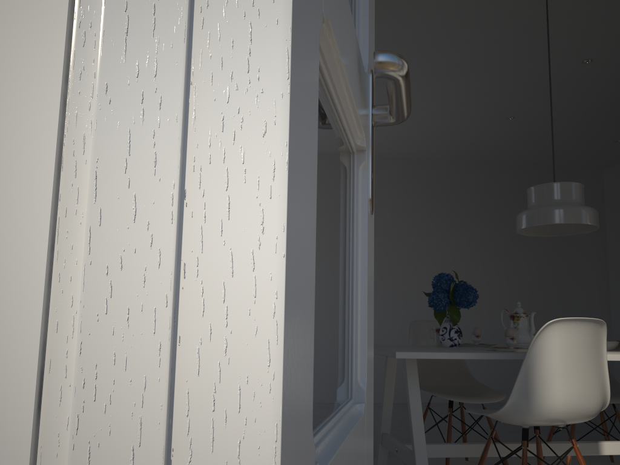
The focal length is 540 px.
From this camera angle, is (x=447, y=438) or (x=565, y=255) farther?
(x=565, y=255)

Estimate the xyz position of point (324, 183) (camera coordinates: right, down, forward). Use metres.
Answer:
(0.15, -0.73, 5.63)

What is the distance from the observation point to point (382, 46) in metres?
3.50

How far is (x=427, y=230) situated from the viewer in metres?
5.72

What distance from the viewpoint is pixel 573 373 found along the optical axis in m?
1.91

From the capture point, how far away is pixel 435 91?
13.6 ft

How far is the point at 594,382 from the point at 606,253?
4671mm

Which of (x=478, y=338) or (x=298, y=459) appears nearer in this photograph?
(x=298, y=459)

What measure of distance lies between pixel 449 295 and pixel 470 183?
3.69 metres

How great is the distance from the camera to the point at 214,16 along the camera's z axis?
181mm

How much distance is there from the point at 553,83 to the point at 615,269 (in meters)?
2.81

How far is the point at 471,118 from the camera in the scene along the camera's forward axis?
4.68 metres

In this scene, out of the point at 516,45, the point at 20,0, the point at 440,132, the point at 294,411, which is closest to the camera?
the point at 20,0

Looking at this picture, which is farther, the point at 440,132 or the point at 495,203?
the point at 495,203

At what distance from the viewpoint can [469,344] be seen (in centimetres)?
275

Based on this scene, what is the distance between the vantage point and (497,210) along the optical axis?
5866 millimetres

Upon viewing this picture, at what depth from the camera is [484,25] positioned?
127 inches

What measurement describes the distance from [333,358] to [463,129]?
2.53m

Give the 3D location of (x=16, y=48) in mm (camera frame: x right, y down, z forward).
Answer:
(-92, -65, 169)

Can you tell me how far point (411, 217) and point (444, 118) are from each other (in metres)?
1.29

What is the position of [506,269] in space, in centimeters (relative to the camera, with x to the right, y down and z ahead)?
(212, 18, 579)

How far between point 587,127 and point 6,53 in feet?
17.9

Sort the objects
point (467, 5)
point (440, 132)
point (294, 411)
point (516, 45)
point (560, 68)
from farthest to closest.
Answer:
point (440, 132) > point (560, 68) > point (516, 45) > point (467, 5) > point (294, 411)
